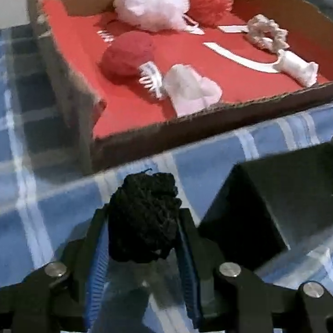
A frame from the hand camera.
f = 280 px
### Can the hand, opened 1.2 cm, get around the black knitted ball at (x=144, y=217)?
no

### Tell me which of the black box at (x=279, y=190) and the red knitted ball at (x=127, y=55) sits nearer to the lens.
the black box

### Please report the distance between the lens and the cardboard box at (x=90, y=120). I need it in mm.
143 mm

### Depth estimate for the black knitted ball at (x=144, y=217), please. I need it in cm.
10.5 cm

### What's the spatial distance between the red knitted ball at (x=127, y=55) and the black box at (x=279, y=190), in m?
0.173 m

